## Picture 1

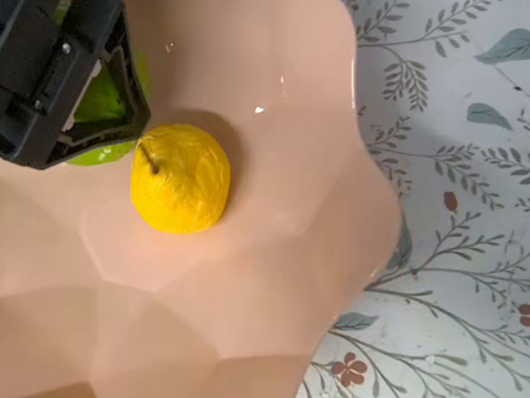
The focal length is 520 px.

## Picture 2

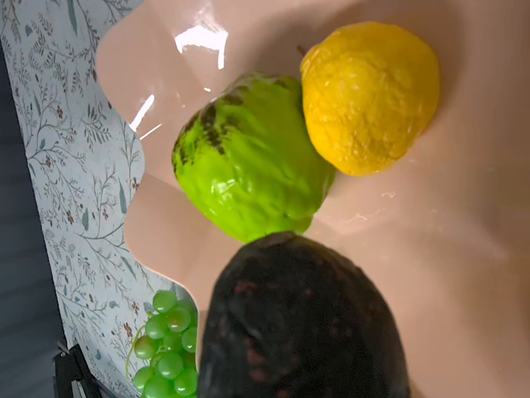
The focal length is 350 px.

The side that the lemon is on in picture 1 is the left.
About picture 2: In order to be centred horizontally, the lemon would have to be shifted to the left.
